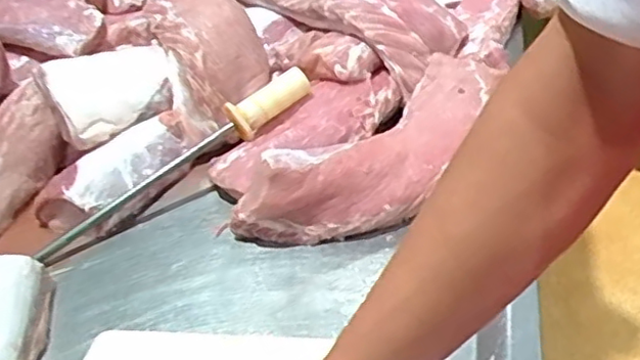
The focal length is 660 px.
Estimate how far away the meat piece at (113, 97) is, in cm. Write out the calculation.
Edges: (56, 108), (166, 54)
Actual span ≈ 15.7 cm
Span in pixels = √((166 − 56)² + (108 − 54)²) = 123 px
Depth = focal length × actual span ÷ span in pixels = 660 × 15.7 ÷ 123 = 84.2 cm
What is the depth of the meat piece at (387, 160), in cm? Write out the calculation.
Edges: (228, 226), (505, 70)
Actual span ≈ 35.7 cm
Span in pixels = √((505 − 228)² + (226 − 70)²) = 318 px
Depth = focal length × actual span ÷ span in pixels = 660 × 35.7 ÷ 318 = 74.1 cm
